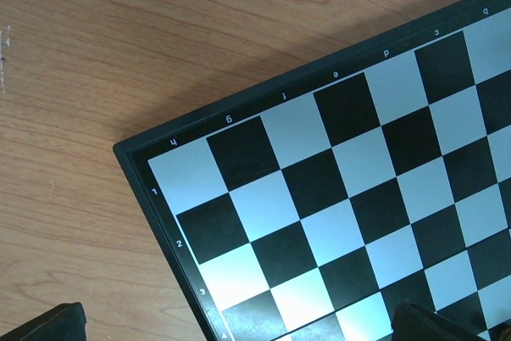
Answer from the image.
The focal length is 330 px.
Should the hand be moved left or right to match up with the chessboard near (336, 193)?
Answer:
right
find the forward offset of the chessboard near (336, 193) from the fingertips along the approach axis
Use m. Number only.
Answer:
0.104
